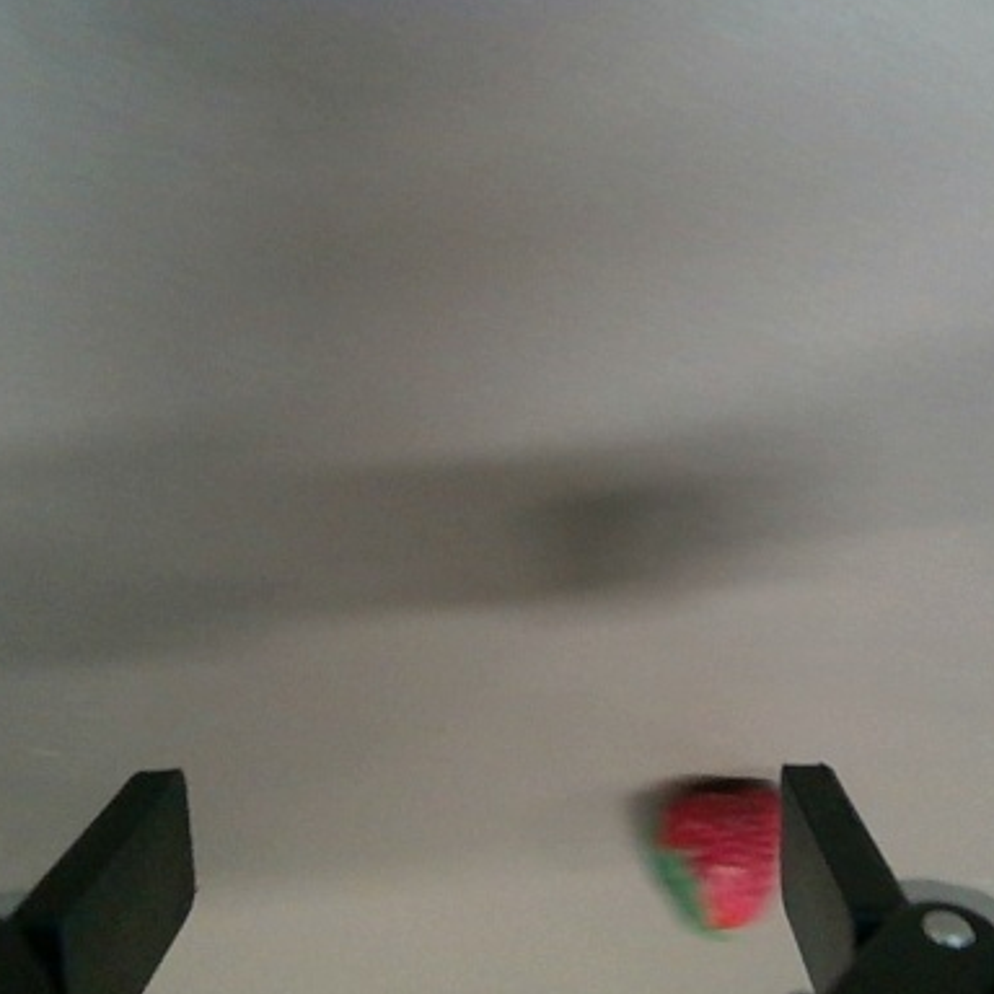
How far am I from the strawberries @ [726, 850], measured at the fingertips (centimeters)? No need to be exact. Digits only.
10

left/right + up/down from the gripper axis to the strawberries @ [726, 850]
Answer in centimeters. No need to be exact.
5 right, then 5 down

